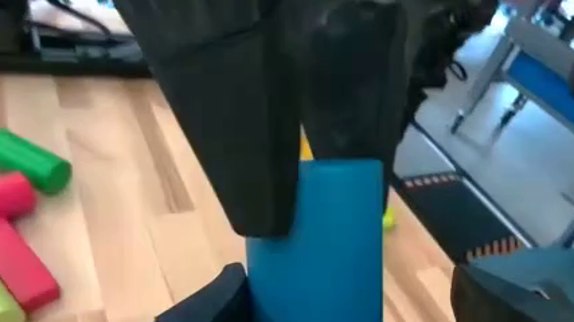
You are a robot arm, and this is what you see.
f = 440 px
Input: Should I advise someone starting from the green bar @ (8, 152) to search to the left in the image for the blue cylinder @ (313, 267)?
Output: no
Input: Which way, leftward or rightward in the camera's view, must the green bar be slid to knock into the blue cylinder @ (313, 267)?
Output: rightward
Input: Turn the image upside down: which of the blue cylinder @ (313, 267) or the green bar would now appear lower?
Output: the green bar
Input: Turn the image a quarter turn counterclockwise. Which of the green bar or the blue cylinder @ (313, 267) would then be further left?
Output: the green bar
